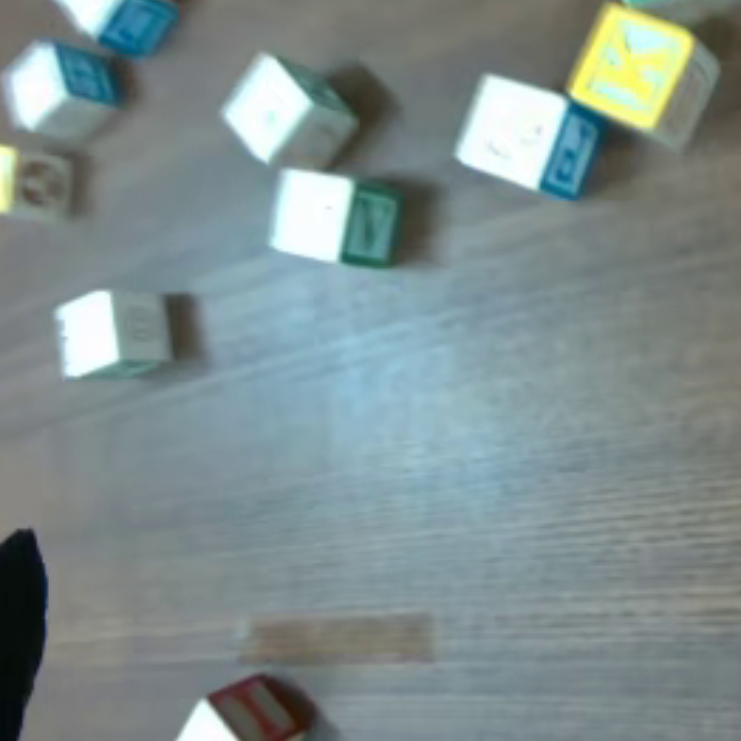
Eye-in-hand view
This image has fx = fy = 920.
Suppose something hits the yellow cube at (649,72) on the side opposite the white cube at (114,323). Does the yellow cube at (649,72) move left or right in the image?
Left.
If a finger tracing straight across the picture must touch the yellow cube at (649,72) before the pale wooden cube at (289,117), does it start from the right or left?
Right.
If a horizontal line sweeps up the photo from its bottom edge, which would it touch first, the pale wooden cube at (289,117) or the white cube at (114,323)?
The white cube.
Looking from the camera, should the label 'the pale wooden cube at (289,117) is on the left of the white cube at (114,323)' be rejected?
Yes.
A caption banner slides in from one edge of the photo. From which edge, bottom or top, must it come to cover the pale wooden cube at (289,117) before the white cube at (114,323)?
Top.
